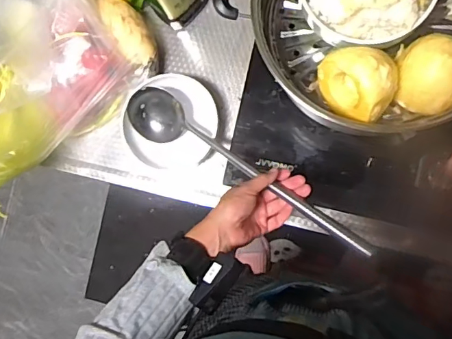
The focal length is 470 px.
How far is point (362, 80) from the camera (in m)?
0.505
